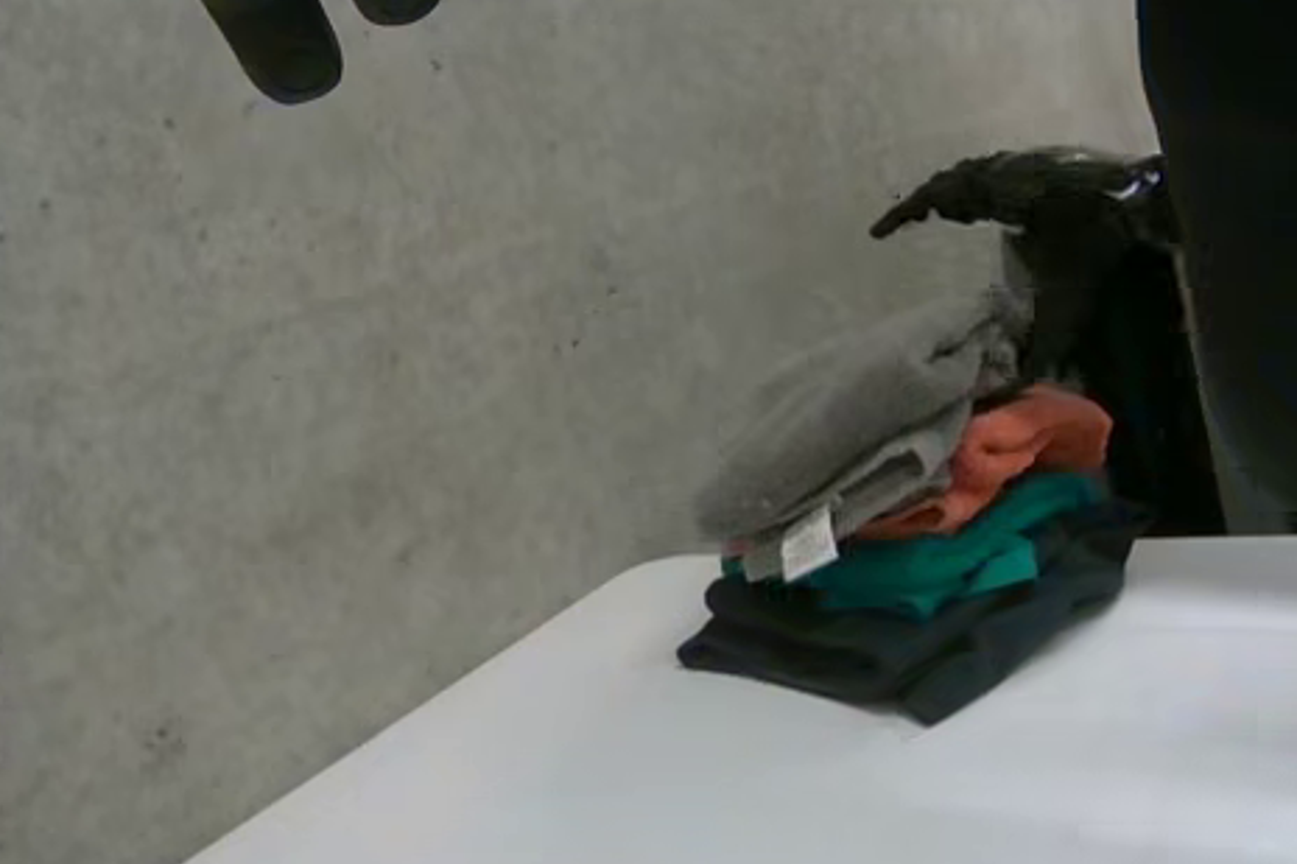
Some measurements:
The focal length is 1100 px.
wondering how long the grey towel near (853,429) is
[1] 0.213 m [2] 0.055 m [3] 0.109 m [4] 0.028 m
[1]
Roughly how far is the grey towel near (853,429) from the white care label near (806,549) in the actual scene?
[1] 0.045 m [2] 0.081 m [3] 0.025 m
[2]
